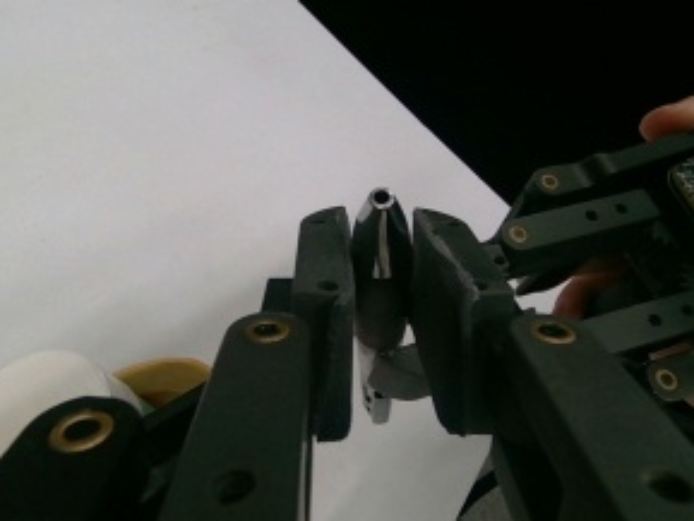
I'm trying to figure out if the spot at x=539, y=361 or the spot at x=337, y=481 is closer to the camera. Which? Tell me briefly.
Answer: That's the spot at x=539, y=361.
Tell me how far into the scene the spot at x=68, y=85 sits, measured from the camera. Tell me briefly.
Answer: The camera is 30.2 cm from the spot at x=68, y=85.
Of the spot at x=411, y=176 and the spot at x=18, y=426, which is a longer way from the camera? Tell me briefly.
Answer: The spot at x=411, y=176 is more distant.
